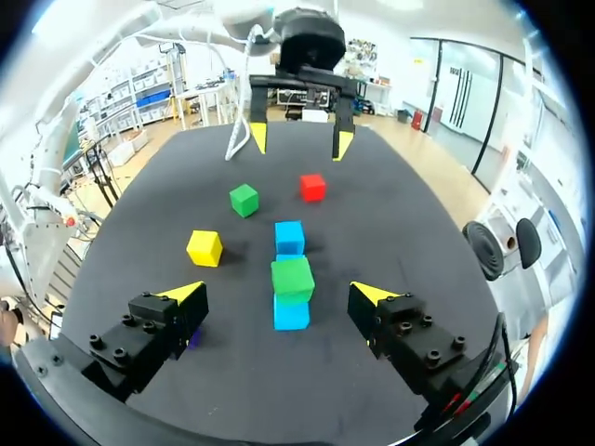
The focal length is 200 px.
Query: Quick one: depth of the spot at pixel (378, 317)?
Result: ~6.7 centimeters
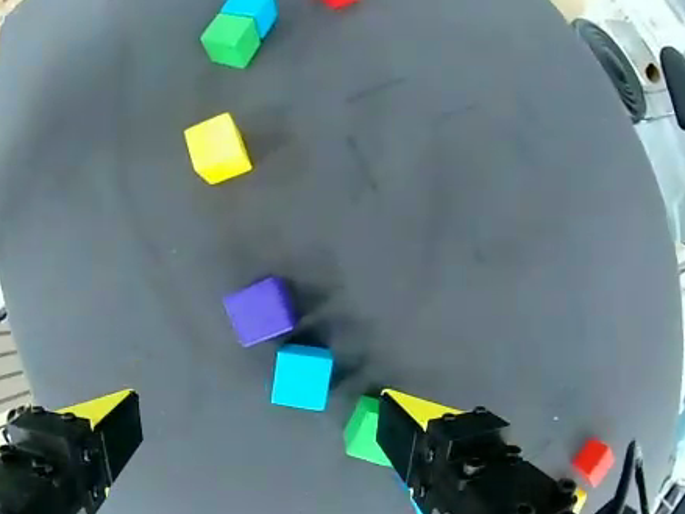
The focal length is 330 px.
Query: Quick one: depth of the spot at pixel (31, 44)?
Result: ~20.1 centimeters
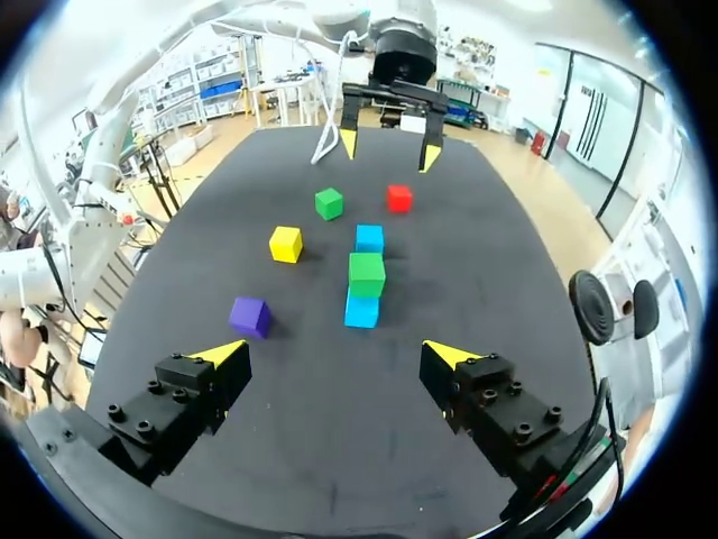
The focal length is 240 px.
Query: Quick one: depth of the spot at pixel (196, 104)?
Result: ~307.2 centimeters
